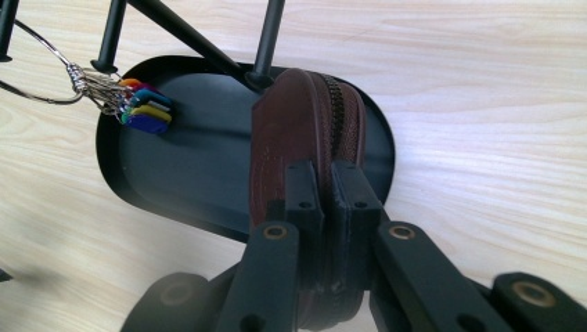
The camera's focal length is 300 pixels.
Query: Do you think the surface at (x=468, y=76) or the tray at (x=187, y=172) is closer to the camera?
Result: surface at (x=468, y=76)
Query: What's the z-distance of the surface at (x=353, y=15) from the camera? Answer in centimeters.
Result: 27.7
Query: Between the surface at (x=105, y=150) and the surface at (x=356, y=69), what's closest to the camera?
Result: surface at (x=356, y=69)
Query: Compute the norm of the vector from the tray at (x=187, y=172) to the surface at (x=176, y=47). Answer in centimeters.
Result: 14.1
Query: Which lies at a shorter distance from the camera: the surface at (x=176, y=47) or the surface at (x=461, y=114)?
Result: surface at (x=461, y=114)
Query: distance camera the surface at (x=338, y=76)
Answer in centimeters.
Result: 27.5
